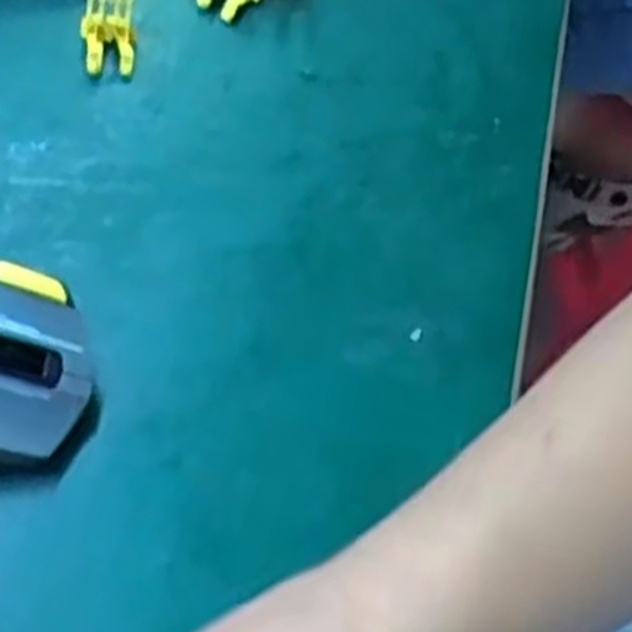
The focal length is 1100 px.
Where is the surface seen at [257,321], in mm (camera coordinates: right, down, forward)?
(-22, 1, 405)

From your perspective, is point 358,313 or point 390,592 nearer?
point 390,592

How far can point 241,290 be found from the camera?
410 mm

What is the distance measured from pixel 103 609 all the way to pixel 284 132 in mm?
198

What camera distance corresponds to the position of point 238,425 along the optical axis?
38.2cm

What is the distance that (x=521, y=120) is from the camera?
0.464m

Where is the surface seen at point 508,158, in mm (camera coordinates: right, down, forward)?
(79, -65, 451)

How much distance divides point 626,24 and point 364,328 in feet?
1.387

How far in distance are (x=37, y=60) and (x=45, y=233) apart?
3.44 inches

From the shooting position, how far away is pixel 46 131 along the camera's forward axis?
1.418ft

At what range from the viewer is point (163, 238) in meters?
0.417

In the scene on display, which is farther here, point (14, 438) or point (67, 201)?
point (67, 201)

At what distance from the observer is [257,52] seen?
47.1 cm

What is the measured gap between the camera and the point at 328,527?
365mm

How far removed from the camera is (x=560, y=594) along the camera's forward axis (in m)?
0.331

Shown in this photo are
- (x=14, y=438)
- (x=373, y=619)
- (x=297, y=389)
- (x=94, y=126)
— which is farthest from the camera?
(x=94, y=126)

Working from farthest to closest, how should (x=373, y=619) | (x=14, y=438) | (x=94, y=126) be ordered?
(x=94, y=126) → (x=14, y=438) → (x=373, y=619)

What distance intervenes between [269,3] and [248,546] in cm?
24.9

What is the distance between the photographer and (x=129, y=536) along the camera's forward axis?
0.363 metres

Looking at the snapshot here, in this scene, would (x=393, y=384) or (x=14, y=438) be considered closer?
(x=14, y=438)

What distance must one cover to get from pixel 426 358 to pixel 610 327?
7.0cm

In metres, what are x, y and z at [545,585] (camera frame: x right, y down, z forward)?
(0.064, 0.075, 0.327)

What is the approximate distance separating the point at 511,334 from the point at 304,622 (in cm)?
15.9
